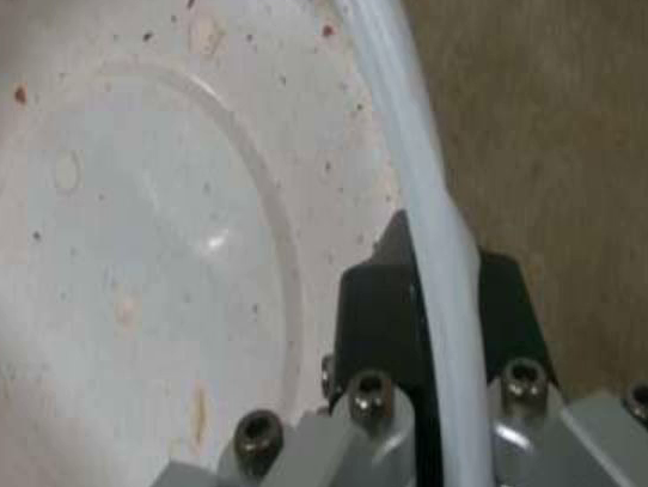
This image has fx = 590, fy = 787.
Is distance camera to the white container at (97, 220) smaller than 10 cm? no
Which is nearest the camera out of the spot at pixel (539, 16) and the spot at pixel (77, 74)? spot at pixel (77, 74)
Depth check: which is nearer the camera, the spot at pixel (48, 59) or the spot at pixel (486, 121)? spot at pixel (48, 59)
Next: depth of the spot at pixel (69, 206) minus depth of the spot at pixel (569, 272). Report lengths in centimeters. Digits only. -47.7
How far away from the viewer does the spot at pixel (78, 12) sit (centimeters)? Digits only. 19.2
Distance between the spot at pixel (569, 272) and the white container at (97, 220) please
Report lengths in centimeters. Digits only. 60.7
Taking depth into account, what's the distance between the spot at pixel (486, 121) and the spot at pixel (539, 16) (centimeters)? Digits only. 11.3
